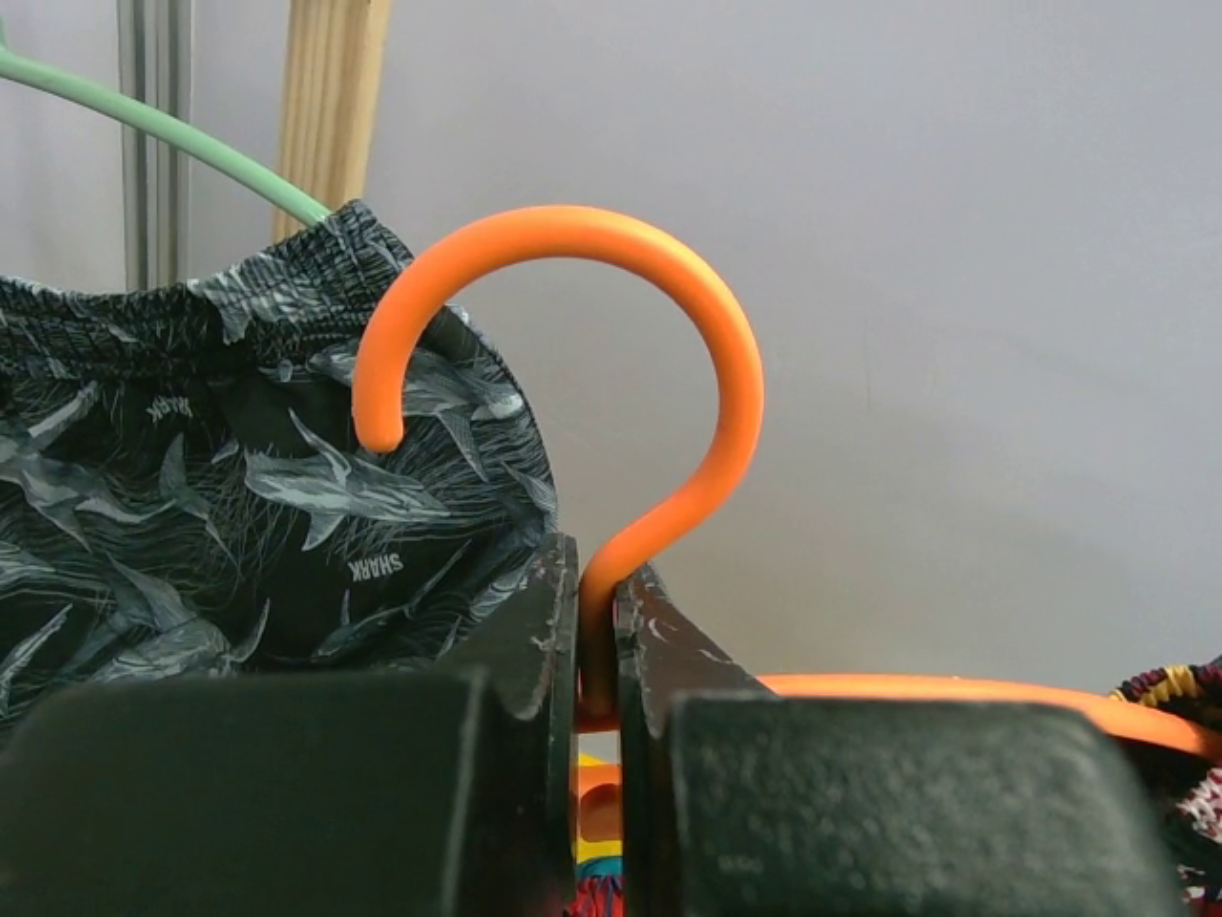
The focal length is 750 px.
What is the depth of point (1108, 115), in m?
0.411
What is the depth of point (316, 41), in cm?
36.5
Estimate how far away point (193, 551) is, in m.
0.332
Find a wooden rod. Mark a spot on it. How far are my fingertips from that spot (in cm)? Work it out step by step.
Where the fingertips would meet: at (604, 562), depth ≈ 14.9 cm
Wooden rod: at (337, 37), depth ≈ 36.3 cm
Ahead = object depth - fingertip depth = 36.3 - 14.9 = 21.4 cm
Right of the fingertips ≈ -13.4 cm
Down from the fingertips ≈ -23.0 cm
Total distance = √(ahead² + right² + down²) = √(21.4² + (-13.4)² + (-23.0)²) = 34.2 cm
